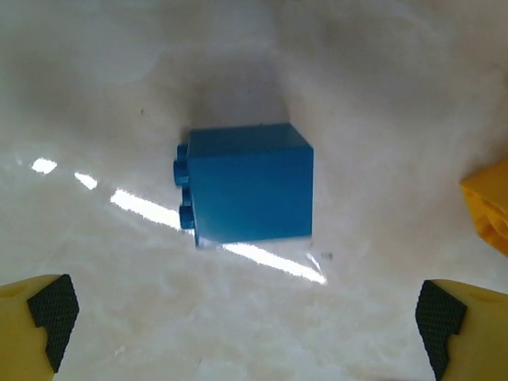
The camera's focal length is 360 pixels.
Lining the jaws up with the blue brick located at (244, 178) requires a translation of 0.1 cm to the left and 2.0 cm up.
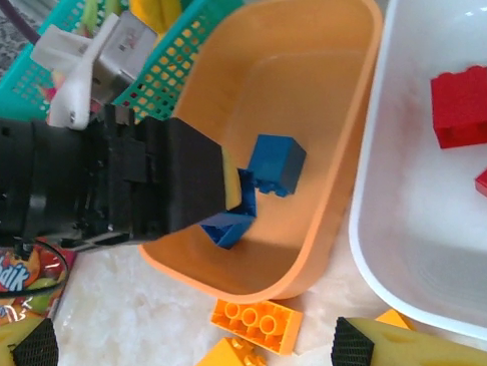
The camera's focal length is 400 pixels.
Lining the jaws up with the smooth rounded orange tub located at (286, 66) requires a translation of 8.9 cm to the right and 1.4 cm up.
